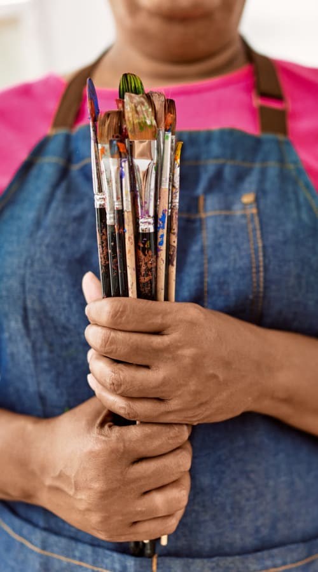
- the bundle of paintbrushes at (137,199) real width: 0.050 meters.
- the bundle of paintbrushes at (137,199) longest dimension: 0.300 meters.
